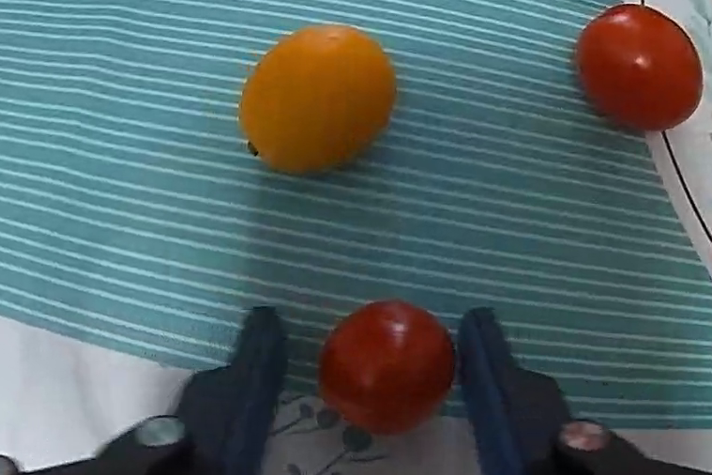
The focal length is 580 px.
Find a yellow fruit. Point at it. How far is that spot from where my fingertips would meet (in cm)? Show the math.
Where the fingertips would meet: pixel (361, 330), depth ≈ 13.1 cm
Yellow fruit: pixel (316, 100), depth ≈ 11.9 cm
Forward = object depth - fingertip depth = 11.9 - 13.1 = -1.2 cm
Right of the fingertips ≈ -0.9 cm
Down from the fingertips ≈ -5.1 cm
Total distance = sqrt(forward^2 + right^2 + down^2) = sqrt((-1.2)^2 + (-0.9)^2 + (-5.1)^2) = 5.3 cm
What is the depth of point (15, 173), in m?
0.135
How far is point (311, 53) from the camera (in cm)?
12.1
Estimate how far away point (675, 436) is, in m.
0.125
